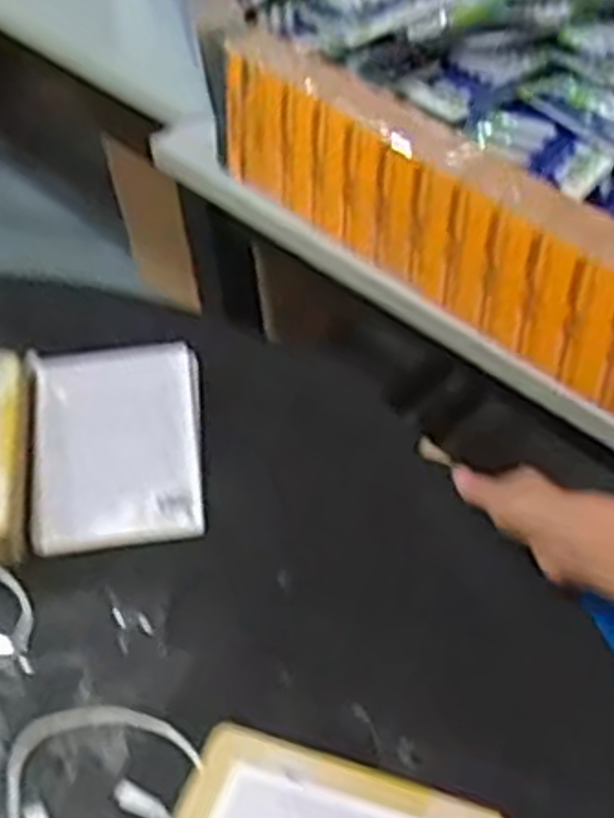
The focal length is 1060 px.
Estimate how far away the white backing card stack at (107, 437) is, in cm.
76.5
